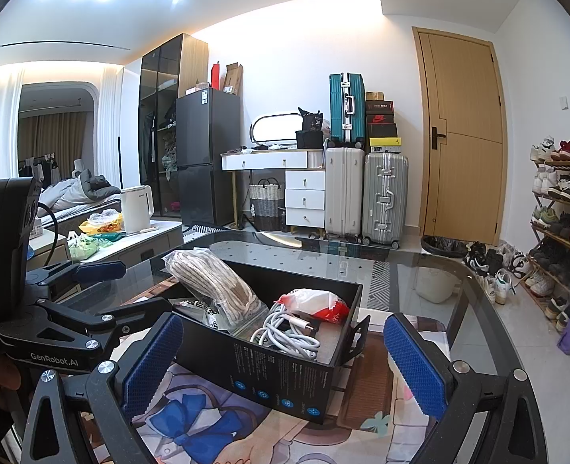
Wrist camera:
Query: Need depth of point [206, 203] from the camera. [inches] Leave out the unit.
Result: 94.2
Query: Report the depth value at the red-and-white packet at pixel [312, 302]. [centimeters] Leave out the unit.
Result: 20.5
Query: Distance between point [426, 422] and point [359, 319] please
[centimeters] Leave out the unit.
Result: 16.8
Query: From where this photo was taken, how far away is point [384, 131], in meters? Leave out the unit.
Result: 1.744
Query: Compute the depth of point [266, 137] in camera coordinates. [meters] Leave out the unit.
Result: 2.390
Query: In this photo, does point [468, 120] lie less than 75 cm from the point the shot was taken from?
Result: no
